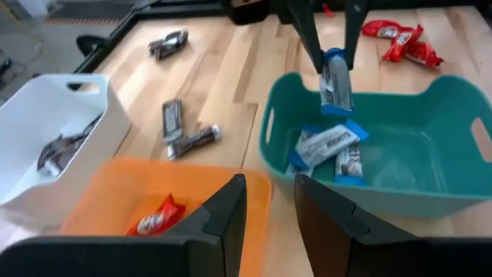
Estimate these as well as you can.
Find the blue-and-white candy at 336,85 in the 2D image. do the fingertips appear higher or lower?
Lower
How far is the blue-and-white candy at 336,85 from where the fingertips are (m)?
About 0.111 meters
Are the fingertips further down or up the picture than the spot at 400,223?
Up
